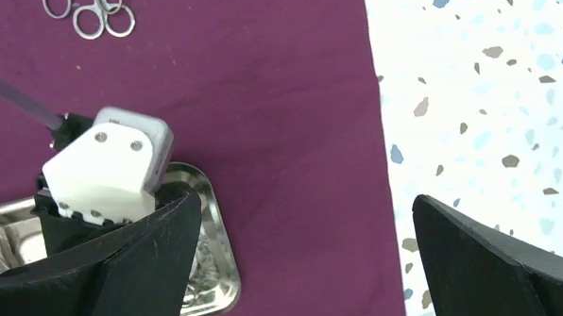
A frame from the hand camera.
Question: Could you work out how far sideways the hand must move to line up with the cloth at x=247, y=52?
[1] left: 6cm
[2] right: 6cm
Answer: [1] left: 6cm

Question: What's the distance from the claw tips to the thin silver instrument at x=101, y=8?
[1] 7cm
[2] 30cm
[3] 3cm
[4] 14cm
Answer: [2] 30cm

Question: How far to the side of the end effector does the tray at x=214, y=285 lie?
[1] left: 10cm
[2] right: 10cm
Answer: [1] left: 10cm

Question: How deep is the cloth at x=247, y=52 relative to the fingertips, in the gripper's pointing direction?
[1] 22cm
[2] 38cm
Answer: [1] 22cm

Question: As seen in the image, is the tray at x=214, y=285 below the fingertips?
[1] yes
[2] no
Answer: [1] yes

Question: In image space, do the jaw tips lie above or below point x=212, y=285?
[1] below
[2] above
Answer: [2] above

